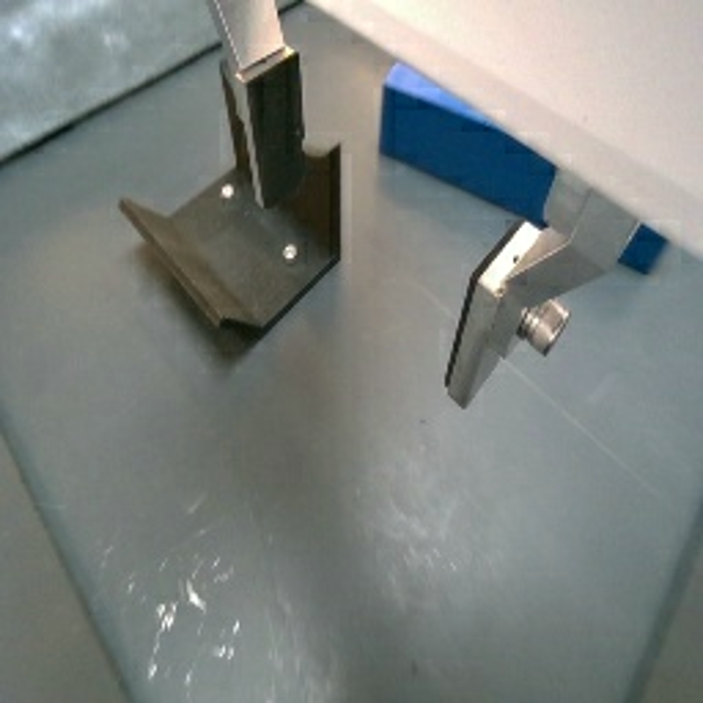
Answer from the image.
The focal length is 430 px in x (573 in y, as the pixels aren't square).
depth at point (564, 89) (centimeters): 6.4
foreground pick, point (23, 34) vs point (306, 251): point (306, 251)
distance camera to point (218, 547) (centimeters): 23.1
viewer distance to point (234, 608) (centimeters): 21.8
estimated depth of point (446, 457) (centimeters): 25.5
